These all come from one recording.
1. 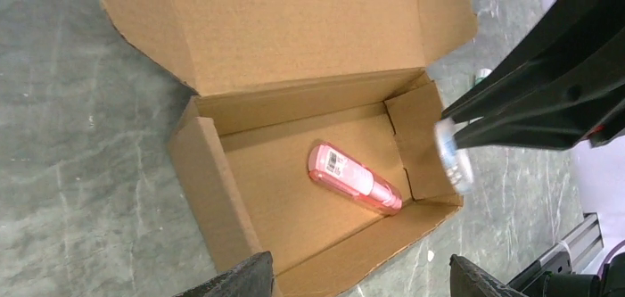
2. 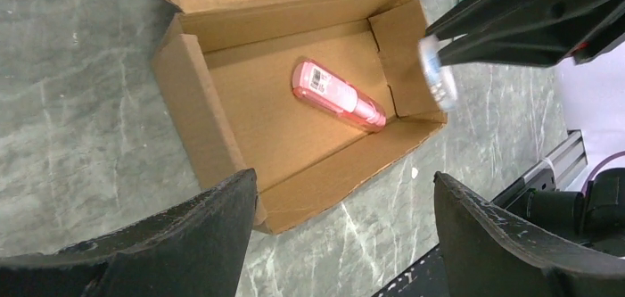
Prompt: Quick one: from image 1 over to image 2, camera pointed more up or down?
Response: down

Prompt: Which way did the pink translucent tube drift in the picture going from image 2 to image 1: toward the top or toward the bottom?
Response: toward the bottom

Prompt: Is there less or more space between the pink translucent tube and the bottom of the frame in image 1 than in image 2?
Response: less

